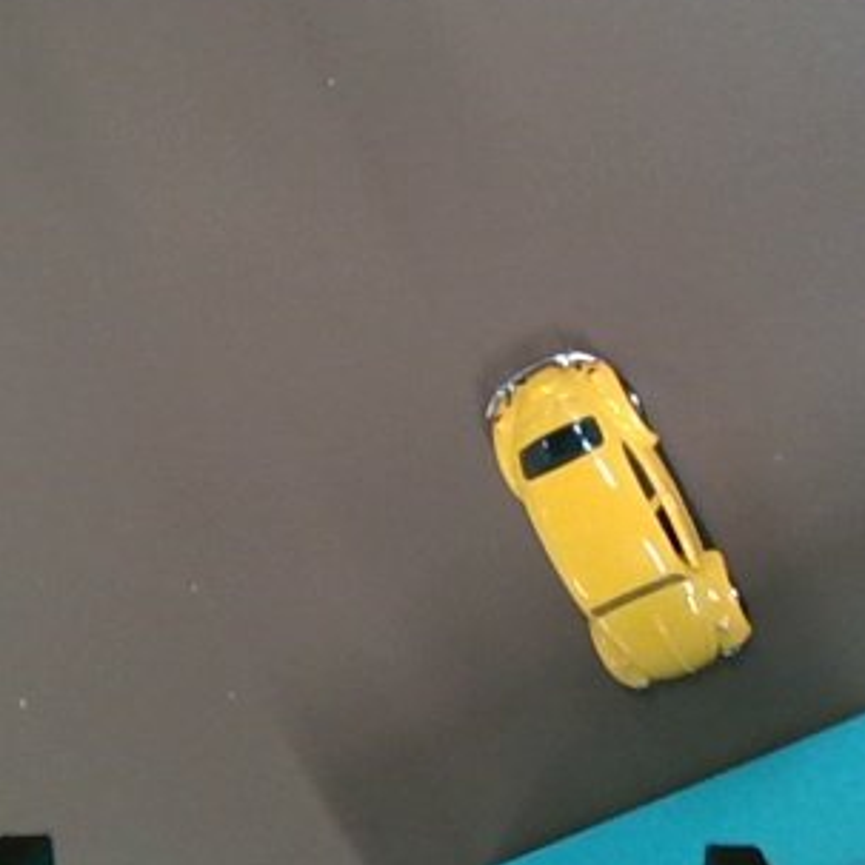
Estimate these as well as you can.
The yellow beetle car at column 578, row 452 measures 4 centimeters across.
